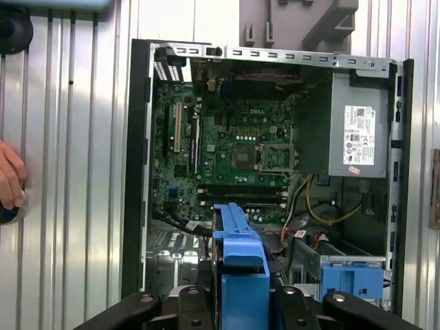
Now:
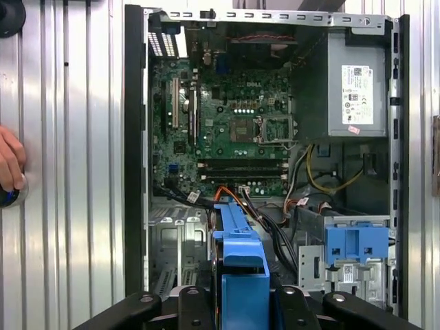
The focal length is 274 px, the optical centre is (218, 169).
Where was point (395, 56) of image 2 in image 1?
[398, 99]
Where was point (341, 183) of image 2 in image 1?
[339, 214]
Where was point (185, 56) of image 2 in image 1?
[190, 80]
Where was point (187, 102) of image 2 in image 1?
[189, 126]
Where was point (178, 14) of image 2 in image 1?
[184, 50]
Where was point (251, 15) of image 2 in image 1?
[257, 54]
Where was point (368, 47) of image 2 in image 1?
[372, 89]
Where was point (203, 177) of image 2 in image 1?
[202, 202]
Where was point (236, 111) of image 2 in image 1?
[238, 137]
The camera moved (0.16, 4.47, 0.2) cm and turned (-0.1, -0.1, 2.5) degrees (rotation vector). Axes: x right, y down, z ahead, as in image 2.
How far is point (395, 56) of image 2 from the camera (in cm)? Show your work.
Match in image 1: (398, 99)
Lens distortion: small
With the camera's turn undone = (398, 99) rotated by (0.1, 0.1, -2.5) degrees = (396, 91)
Parallax in y = 91 - 56 = 35 px
Pixels from centre = 91 - 169 = -78 px
Depth = (focal length × move down - pixels from centre × move ahead) / parallax = (274 × 4.47 - (-78) × 0.2) / 35 = (1224.78 - (-15.6)) / 35 = 1240.38 / 35 = 35.4 cm
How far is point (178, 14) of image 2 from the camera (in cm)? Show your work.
Match in image 1: (184, 50)
Lens distortion: small
With the camera's turn undone = (184, 50) rotated by (0.1, 0.1, -2.5) degrees = (179, 51)
Parallax in y = 51 - 14 = 37 px
Pixels from centre = 51 - 169 = -118 px
Depth = (focal length × move down - pixels from centre × move ahead) / parallax = (274 × 4.47 - (-118) × 0.2) / 37 = (1224.78 - (-23.6)) / 37 = 1248.38 / 37 = 33.7 cm
